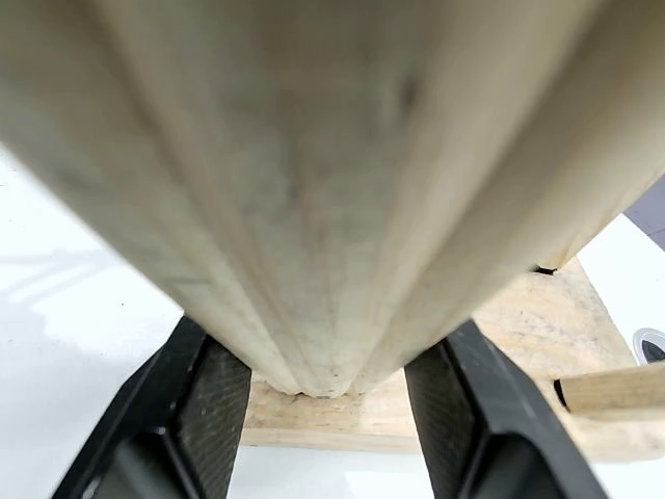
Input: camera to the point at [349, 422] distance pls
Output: roughly 10.4 centimetres
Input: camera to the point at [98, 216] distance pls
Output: roughly 3.9 centimetres
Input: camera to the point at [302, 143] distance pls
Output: roughly 3.2 centimetres
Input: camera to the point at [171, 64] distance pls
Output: roughly 2.8 centimetres
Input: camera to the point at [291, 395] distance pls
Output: roughly 10.2 centimetres
